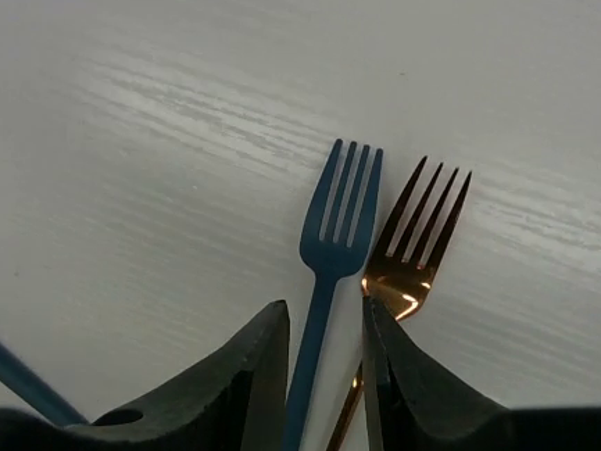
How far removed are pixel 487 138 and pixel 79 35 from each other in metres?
0.148

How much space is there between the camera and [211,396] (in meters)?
0.082

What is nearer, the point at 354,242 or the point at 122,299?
the point at 354,242

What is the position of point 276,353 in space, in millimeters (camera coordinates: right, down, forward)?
(-5, 28, 122)

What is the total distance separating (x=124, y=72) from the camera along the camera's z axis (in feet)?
0.658

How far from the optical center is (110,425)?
0.070 meters

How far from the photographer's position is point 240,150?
197 mm

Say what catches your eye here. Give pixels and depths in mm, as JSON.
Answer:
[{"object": "blue fork", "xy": [337, 217], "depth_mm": 186}, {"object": "copper fork", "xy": [421, 246], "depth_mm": 188}]

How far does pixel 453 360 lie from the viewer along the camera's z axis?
0.192m

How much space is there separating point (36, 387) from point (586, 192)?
213 millimetres

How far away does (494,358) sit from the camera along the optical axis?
0.623 feet

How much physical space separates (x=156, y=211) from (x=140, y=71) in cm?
5.0

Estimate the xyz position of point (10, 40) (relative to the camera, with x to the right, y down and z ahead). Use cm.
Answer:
(-10.3, -6.6, 20.5)

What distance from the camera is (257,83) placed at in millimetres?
195

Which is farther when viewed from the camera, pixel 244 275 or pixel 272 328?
pixel 244 275

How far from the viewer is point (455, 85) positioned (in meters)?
0.186

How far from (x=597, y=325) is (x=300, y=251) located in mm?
108
